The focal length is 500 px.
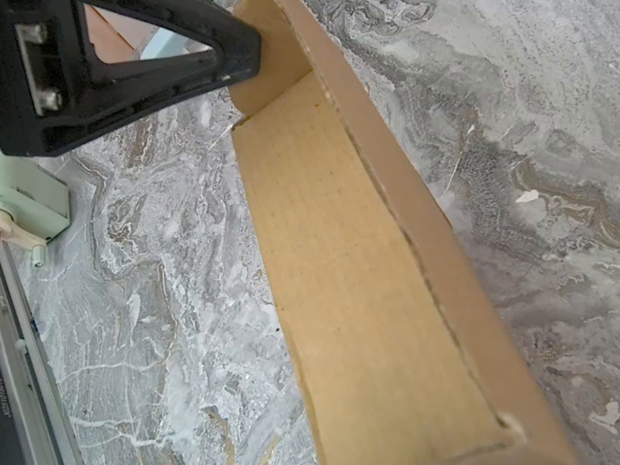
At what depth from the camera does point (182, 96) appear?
18.0 cm

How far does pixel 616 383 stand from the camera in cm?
23.0

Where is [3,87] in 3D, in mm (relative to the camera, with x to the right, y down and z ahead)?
(-95, -42, 160)

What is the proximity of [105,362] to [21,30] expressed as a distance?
0.31 meters

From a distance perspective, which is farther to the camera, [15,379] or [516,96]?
[15,379]

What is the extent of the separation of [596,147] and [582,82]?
0.151 ft

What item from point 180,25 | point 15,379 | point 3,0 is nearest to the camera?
point 3,0

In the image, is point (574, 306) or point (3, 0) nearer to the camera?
point (3, 0)

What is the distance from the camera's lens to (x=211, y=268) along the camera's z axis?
1.299 feet

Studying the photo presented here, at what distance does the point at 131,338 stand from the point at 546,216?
12.56 inches

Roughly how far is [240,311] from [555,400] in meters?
0.21

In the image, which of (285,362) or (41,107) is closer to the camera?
(41,107)

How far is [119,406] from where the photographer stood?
38.5 centimetres

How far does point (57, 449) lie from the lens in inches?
15.61

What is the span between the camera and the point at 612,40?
0.30 metres

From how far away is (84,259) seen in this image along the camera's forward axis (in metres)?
0.48

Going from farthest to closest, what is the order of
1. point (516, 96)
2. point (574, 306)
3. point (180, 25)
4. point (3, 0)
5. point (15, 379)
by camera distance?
point (15, 379)
point (516, 96)
point (574, 306)
point (180, 25)
point (3, 0)

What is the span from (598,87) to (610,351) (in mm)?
152

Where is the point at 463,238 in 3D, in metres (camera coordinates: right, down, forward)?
(0.094, 0.003, 0.299)

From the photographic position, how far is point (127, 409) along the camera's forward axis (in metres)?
0.38

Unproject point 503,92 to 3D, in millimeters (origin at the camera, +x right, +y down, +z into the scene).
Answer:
(131, -88, 328)

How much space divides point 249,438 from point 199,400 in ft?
0.17

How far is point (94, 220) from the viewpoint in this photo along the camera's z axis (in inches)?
19.75
